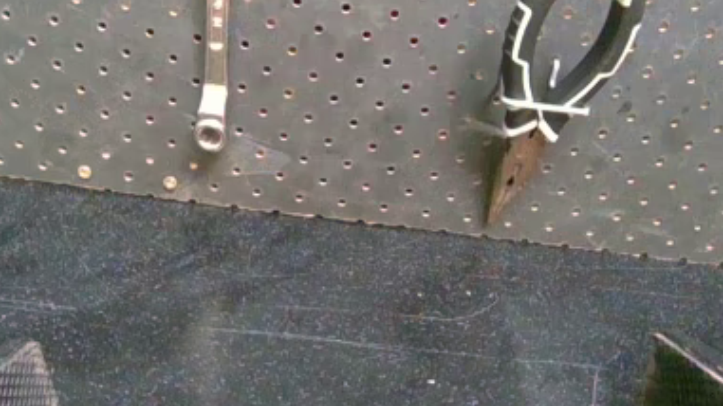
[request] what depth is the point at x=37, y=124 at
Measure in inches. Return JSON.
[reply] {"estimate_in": 14.0}
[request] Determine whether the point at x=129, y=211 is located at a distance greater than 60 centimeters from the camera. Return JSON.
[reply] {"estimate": false}
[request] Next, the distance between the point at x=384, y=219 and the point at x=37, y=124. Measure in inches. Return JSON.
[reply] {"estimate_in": 8.6}
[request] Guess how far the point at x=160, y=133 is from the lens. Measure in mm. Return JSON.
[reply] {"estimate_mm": 359}
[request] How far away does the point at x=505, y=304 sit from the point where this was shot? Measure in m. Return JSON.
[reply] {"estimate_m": 0.353}
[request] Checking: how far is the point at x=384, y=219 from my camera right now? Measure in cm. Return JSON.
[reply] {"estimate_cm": 39.3}
